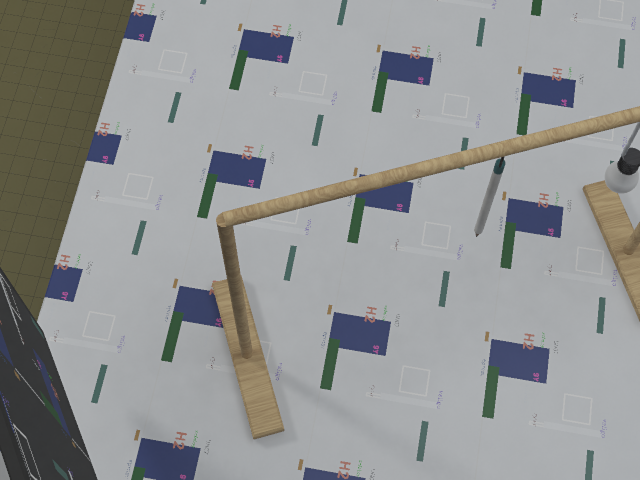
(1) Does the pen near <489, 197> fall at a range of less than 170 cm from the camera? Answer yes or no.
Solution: Yes
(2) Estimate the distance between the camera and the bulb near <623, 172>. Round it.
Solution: 88 cm
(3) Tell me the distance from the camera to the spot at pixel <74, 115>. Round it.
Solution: 188 cm
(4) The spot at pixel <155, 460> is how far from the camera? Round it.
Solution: 101 cm
